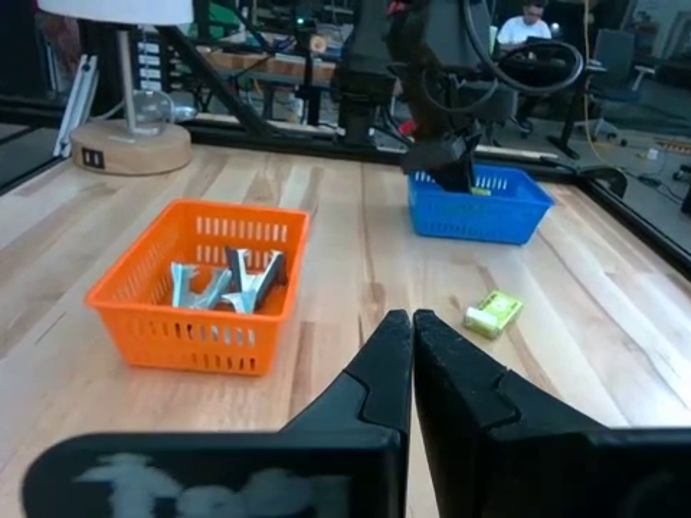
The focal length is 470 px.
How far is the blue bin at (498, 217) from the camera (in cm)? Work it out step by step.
Actual span: about 14.6 cm
Edge pixels: (409, 196), (548, 209)
Span in the image = sqrt((548 - 409)^2 + (209 - 196)^2) = 140 px
Depth = focal length * actual span / span in the image = 470 * 14.6 / 140 = 49.0 cm
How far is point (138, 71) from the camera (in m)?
0.623
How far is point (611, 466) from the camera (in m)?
0.036
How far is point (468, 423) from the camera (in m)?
0.067
